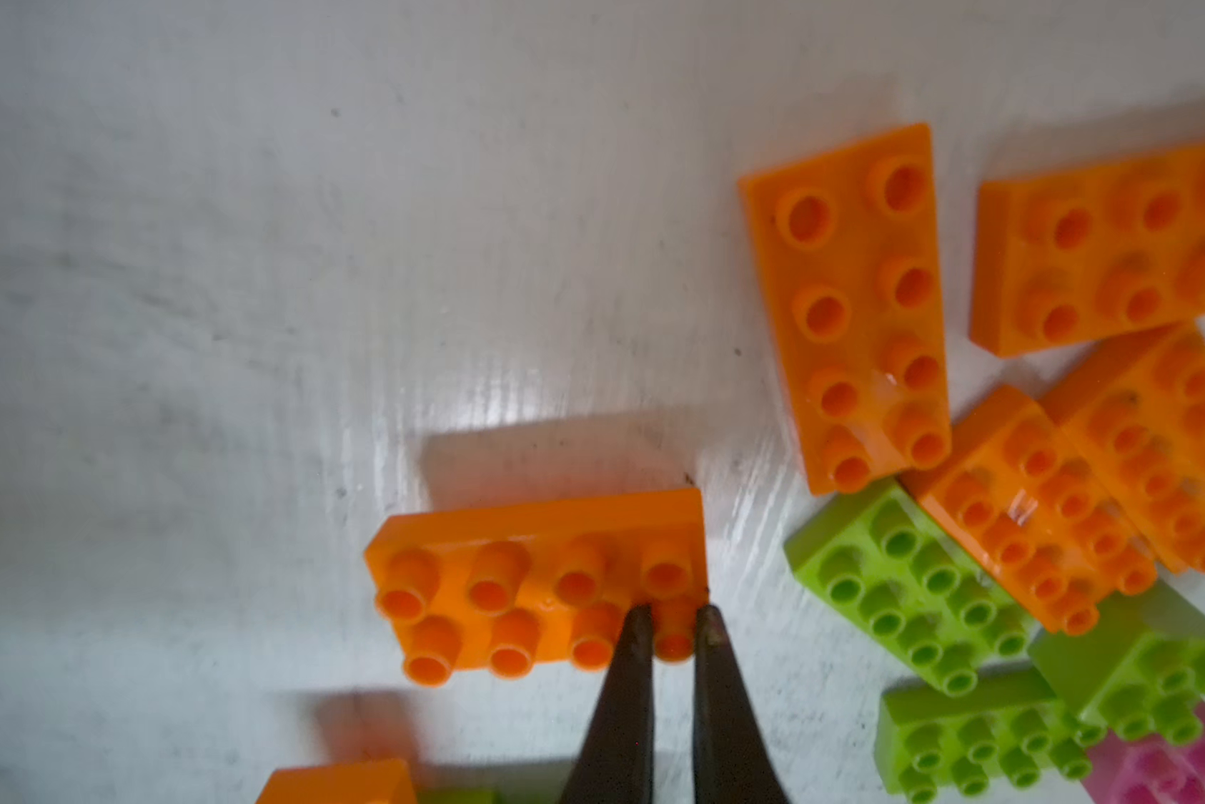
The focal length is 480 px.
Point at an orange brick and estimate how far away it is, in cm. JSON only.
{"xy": [841, 212], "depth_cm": 8.6}
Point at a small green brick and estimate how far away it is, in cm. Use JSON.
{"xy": [874, 558], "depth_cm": 11.4}
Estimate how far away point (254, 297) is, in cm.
8.9
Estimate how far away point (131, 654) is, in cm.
11.3
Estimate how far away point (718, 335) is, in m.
0.103
